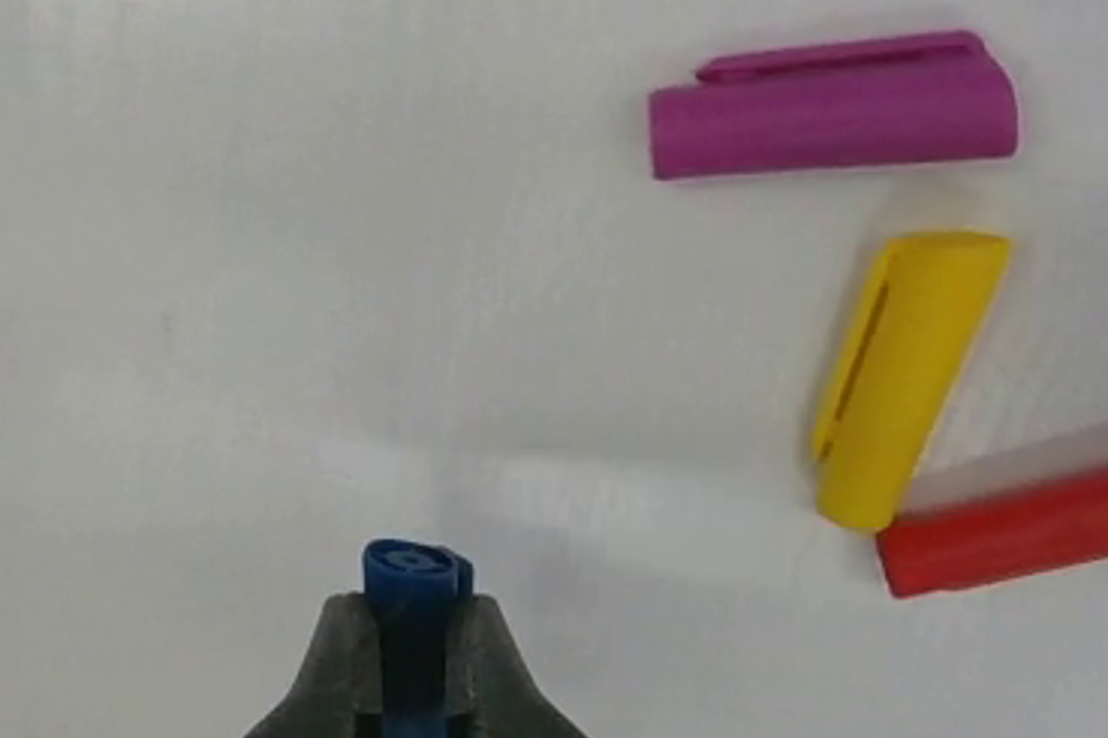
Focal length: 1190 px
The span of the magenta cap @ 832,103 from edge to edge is 1.4cm.
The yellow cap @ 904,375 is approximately 1.4cm in width.
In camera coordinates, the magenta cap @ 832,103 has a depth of 13.6cm.
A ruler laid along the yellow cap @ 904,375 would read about 4.1cm.
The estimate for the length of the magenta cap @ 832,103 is 4.1cm.
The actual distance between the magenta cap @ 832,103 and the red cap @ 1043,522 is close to 6.5cm.
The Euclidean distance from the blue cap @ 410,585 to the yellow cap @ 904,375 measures 6.8cm.
